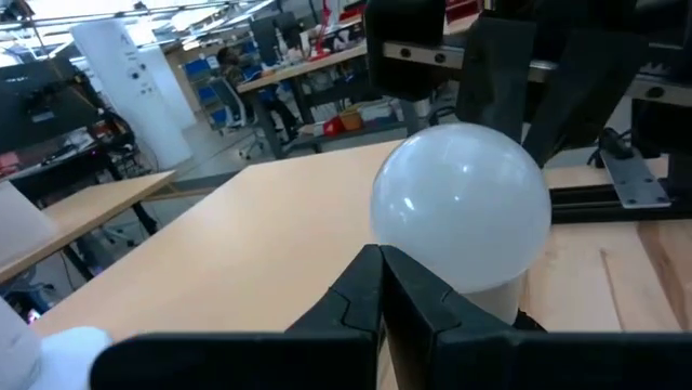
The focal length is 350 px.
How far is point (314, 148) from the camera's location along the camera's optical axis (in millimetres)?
2892

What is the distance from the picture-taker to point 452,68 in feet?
0.644

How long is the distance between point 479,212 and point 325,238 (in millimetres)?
562

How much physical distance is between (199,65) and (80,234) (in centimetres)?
505.7

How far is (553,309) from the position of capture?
387mm

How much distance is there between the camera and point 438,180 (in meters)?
0.121

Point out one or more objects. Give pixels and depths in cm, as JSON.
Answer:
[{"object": "globe", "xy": [460, 206], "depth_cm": 11.7}]

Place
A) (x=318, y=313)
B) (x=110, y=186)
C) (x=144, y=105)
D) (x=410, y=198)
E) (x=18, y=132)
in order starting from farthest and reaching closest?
1. (x=144, y=105)
2. (x=18, y=132)
3. (x=110, y=186)
4. (x=410, y=198)
5. (x=318, y=313)

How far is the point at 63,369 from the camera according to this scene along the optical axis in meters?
0.532

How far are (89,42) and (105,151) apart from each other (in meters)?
2.553

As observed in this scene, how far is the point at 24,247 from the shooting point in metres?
1.043

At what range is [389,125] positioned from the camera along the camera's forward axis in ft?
7.959

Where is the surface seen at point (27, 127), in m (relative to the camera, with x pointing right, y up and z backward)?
(-1.718, 0.379, -1.851)

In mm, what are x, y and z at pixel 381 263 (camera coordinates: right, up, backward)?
(8, -17, -90)

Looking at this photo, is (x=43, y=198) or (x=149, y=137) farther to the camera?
(x=149, y=137)

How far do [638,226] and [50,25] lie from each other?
16.413 feet

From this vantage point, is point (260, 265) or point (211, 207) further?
point (211, 207)

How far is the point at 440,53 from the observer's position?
187 millimetres
